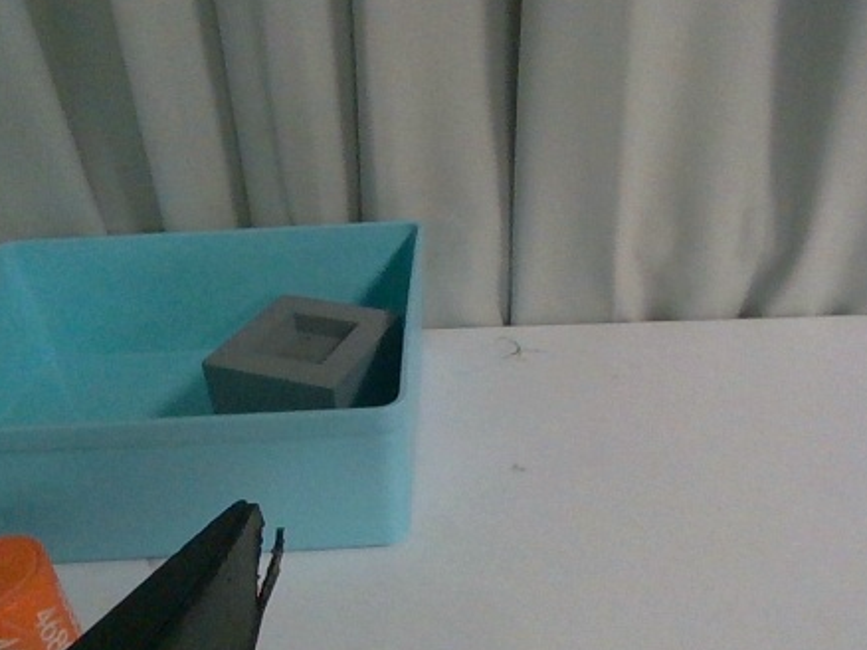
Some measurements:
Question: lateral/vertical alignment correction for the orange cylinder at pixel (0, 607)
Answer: 20.2 centimetres left and 18.2 centimetres down

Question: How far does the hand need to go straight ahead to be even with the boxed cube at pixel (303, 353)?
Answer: 33.4 centimetres

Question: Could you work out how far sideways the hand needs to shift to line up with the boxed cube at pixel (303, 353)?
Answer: 12.1 centimetres left

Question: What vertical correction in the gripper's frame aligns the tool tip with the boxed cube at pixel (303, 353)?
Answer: 18.4 centimetres down

